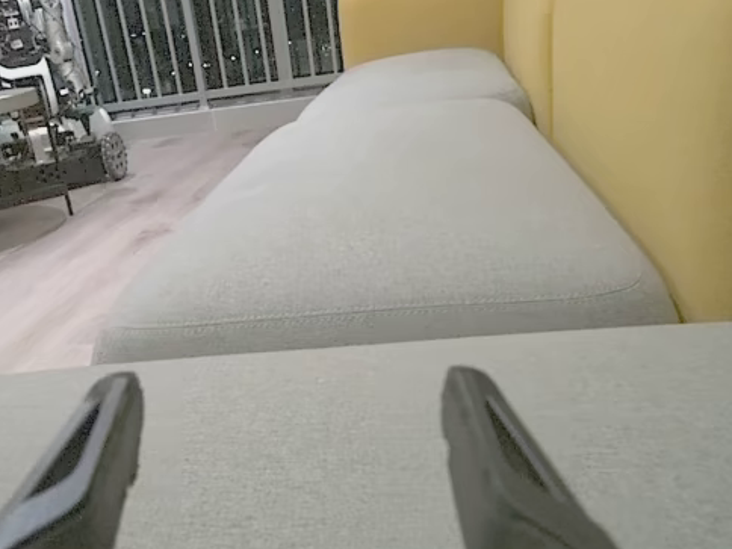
Operator: i need the depth for the spot at [716, 153]
Tell me briefly.
Robot: About 25.4 inches from the camera.
Operator: So which is further, the spot at [495, 307] or the spot at [319, 189]? Answer in a sentence.
Robot: The spot at [319, 189], it's more distant.
Operator: how far between the spot at [59, 161] and the spot at [716, 153]
Tell me briefly.
Robot: Around 107.5 inches, point to point.
Operator: Compute the depth of the spot at [362, 17] in camera coordinates. Tell me briefly.
Robot: 115.4 inches or so.
Operator: Quick check: how far is the spot at [415, 34] from the spot at [495, 307]? Tell me briefly.
Robot: approx 95.1 inches
Operator: Could you check which is nearer to the camera, the spot at [415, 34] or the spot at [652, 513]? Tell me briefly.
Robot: The spot at [652, 513], by the look of it.
